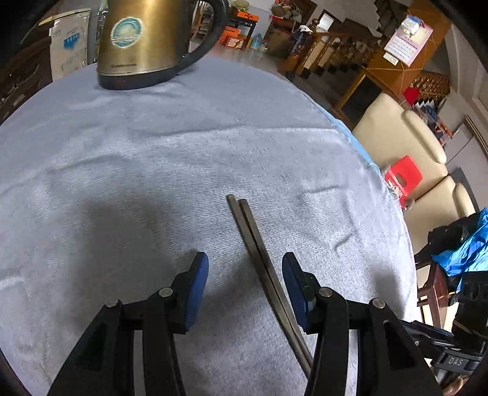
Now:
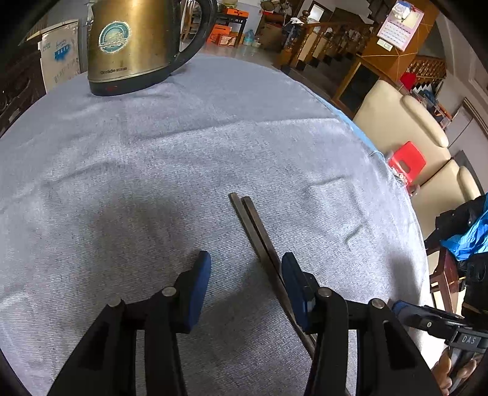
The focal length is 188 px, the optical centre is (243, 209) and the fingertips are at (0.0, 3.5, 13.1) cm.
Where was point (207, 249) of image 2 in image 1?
[203, 246]
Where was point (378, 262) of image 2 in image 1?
[365, 271]
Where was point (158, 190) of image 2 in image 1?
[159, 187]
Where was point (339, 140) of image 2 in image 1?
[336, 150]
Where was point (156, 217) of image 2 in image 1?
[155, 212]
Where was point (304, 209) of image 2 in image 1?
[297, 215]
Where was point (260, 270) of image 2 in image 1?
[252, 269]
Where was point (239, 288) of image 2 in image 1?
[231, 284]
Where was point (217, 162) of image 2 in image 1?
[216, 164]
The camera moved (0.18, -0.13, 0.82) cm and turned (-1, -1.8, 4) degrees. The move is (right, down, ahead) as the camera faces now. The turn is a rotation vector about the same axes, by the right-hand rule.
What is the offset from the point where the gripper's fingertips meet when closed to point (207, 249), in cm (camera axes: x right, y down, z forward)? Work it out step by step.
Same point in image 1: (203, 246)
Lens distortion: small
With the camera's turn undone = (203, 246) rotated by (1, 1.8, -4) degrees = (212, 245)
Shift in x = 212 - 207 = 5 px, too small to triangulate
Depth ≈ 13.0 cm
Right of the camera ≈ -2.6 cm
Down from the camera ≈ 2.9 cm
From the fingertips = (right, down, depth) - fingertips = (-2.6, 2.9, 13.0) - (0.0, 3.5, 13.1) = (-2.6, -0.6, -0.1) cm
If I closed now, would that point be between the fingertips? maybe
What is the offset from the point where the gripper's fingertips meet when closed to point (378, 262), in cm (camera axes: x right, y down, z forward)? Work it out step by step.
Same point in image 1: (365, 271)
Lens distortion: too large to triangulate
Depth ≈ 16.8 cm
Right of the camera ≈ 15.4 cm
Down from the camera ≈ 6.2 cm
From the fingertips = (right, down, depth) - fingertips = (15.4, 6.2, 16.8) - (0.0, 3.5, 13.1) = (15.4, 2.7, 3.7) cm
If I closed now, would that point be between the fingertips? no
